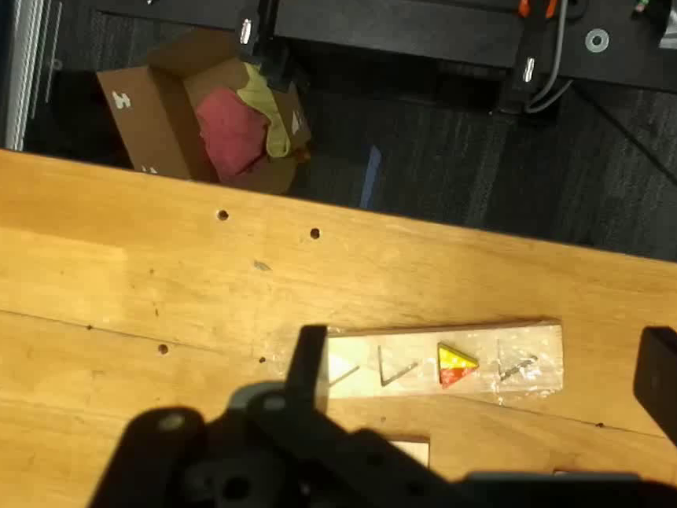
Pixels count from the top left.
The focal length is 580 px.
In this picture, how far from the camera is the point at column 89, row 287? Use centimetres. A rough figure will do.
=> 52 centimetres.
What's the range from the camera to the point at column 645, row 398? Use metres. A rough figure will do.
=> 0.15 metres.
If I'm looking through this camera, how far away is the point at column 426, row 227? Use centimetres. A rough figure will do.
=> 46 centimetres.
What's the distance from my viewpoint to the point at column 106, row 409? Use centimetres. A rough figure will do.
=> 54 centimetres.
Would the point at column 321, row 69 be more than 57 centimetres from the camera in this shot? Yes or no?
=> Yes.
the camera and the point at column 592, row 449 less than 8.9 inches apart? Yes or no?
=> No.
